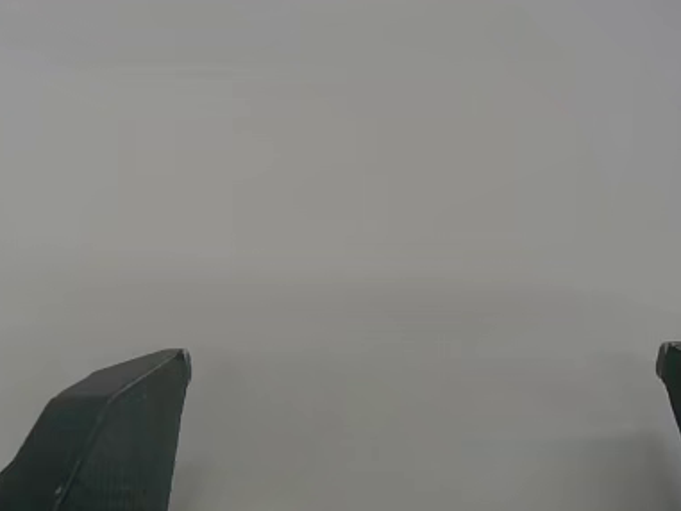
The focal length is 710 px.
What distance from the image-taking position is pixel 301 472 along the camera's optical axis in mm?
105

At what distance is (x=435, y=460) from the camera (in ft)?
0.343

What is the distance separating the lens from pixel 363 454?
0.349 ft

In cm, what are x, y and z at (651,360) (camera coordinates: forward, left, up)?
(11.0, -4.9, -1.7)

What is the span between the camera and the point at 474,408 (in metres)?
0.110

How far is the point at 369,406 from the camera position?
0.112 metres

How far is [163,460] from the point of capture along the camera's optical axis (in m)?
0.085

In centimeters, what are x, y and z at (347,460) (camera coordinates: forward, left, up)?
(10.6, -0.1, -3.1)

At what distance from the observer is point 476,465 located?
10.3cm

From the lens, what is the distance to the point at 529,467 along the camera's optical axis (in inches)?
3.98

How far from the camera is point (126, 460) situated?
0.238 feet

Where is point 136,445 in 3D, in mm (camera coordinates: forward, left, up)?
(76, 22, -21)
